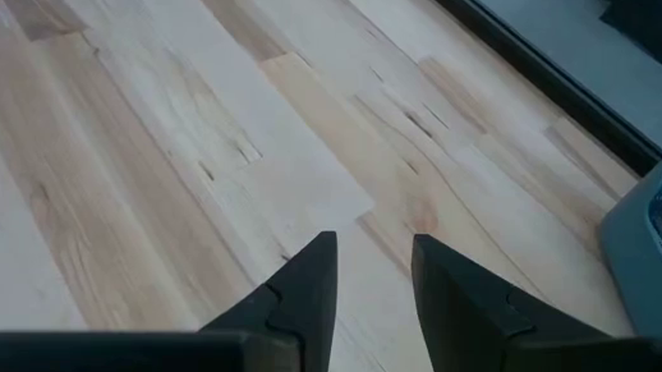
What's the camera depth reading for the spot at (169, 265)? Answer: roughly 0.230 metres
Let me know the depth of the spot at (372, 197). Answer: roughly 0.285 metres
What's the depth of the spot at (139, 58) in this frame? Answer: roughly 0.307 metres
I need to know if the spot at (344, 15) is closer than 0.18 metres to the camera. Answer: no
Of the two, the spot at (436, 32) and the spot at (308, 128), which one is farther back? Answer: the spot at (436, 32)
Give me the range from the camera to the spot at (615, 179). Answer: roughly 0.349 metres
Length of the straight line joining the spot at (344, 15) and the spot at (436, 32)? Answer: roughly 0.094 metres
